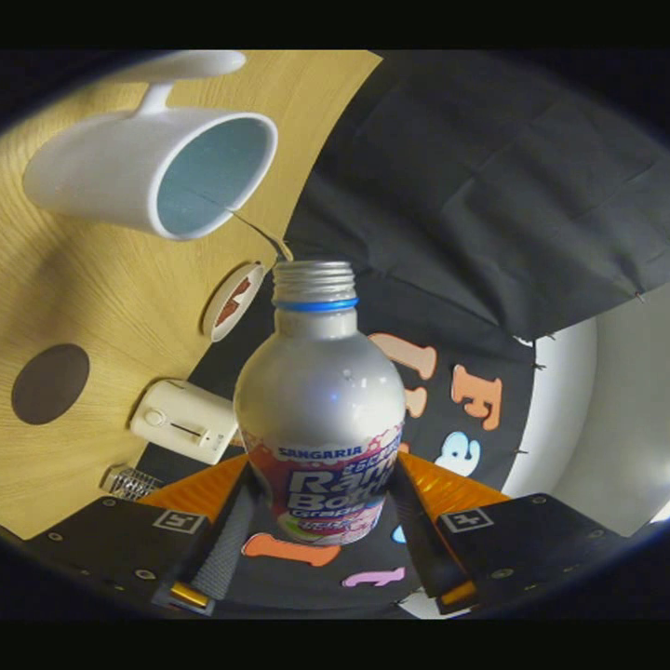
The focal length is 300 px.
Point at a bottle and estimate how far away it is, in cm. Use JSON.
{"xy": [318, 394], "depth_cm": 9.0}
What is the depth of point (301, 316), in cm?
9.3
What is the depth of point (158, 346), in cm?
38.3
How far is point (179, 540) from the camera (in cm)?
6.1
